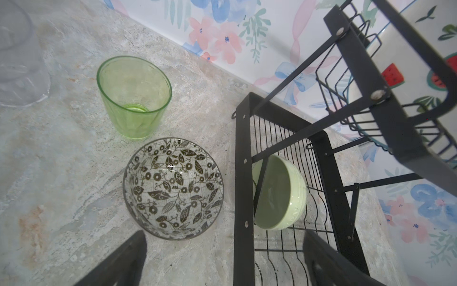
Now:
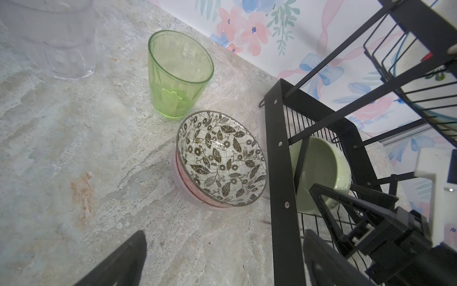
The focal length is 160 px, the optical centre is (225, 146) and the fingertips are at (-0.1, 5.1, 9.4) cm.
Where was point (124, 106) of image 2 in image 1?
[83, 130]
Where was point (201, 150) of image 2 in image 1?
[162, 174]
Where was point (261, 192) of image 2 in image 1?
[214, 219]
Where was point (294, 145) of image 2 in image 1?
[256, 164]
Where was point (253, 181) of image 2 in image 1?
[210, 206]
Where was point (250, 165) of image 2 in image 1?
[210, 188]
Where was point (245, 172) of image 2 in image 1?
[206, 195]
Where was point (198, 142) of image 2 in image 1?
[157, 167]
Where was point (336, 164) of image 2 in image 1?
[290, 182]
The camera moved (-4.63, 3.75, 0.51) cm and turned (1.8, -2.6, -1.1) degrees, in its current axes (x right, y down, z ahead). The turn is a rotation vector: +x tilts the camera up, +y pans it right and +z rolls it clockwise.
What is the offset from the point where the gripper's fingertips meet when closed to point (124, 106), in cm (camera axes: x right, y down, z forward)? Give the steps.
Same point in image 1: (83, 130)
Lens distortion: small
Corrected for the turn = (83, 130) rotated by (-1.8, 2.6, 1.1) degrees = (96, 133)
Parallax in x = 96 - 124 = -28 px
Pixels from centre = 96 - 225 = -129 px
Depth = (focal length * move right - pixels from centre * move ahead) / parallax = (160 * (-4.63) - (-129) * 0.51) / (-28) = (-740.8 - (-65.79)) / (-28) = -675.01 / (-28) = 24.1 cm
Right of the camera ≈ -15.1 cm
Down from the camera ≈ -5.7 cm
From the fingertips = (right, down, depth) - fingertips = (-15.1, -5.7, 24.1) - (-0.1, 5.1, 9.4) = (-15.0, -10.8, 14.7) cm
Between the fingers? no
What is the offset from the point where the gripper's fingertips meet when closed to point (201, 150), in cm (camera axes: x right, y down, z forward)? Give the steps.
Same point in image 1: (162, 174)
Lens distortion: small
Corrected for the turn = (162, 174) rotated by (-1.8, 2.6, 1.1) degrees = (169, 178)
Parallax in x = 169 - 201 = -32 px
Pixels from centre = 169 - 225 = -56 px
Depth = (focal length * move right - pixels from centre * move ahead) / parallax = (160 * (-4.63) - (-56) * 0.51) / (-32) = (-740.8 - (-28.56)) / (-32) = -712.24 / (-32) = 22.3 cm
Right of the camera = (x - centre x) * depth / focal length = (201 - 225) * 22.3 / 160 = -3.3 cm
Down from the camera = (y - centre y) * depth / focal length = (150 - 146) * 22.3 / 160 = 0.6 cm
From the fingertips = (right, down, depth) - fingertips = (-3.3, 0.6, 22.3) - (-0.1, 5.1, 9.4) = (-3.2, -4.5, 12.9) cm
Between the fingers? no
